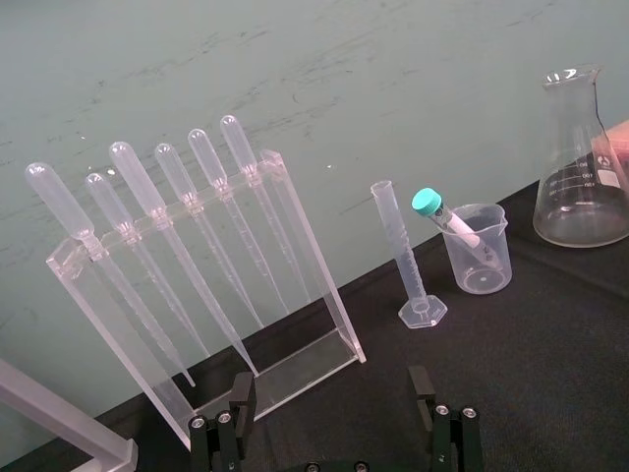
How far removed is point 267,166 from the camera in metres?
0.28

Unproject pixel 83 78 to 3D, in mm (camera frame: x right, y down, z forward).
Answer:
(-300, -202, 493)

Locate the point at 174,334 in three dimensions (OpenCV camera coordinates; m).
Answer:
(-0.230, 0.159, 0.625)

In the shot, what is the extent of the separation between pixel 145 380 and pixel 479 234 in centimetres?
26.6

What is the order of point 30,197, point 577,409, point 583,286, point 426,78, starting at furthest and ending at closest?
1. point 426,78
2. point 30,197
3. point 583,286
4. point 577,409

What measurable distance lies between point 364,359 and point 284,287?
349 mm

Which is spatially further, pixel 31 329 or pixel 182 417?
pixel 31 329

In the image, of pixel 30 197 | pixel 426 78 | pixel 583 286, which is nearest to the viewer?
pixel 583 286

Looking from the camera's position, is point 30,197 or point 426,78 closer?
point 30,197

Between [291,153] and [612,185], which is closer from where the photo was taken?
[612,185]

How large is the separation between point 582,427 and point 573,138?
0.21 meters

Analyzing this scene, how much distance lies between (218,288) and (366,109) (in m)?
0.37

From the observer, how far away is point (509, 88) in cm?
69.7

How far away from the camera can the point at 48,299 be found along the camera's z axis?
0.56m

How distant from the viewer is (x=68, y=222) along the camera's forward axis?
243mm

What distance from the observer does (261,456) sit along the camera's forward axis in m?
0.27

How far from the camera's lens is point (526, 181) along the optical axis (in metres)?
0.78

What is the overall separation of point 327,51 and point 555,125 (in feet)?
1.21

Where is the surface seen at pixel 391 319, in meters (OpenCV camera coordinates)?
(0.065, 0.073, 0.345)

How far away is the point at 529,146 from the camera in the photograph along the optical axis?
0.75 metres

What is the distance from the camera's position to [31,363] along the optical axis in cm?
58.4

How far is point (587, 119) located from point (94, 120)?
0.55 m

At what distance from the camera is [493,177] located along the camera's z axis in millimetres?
749
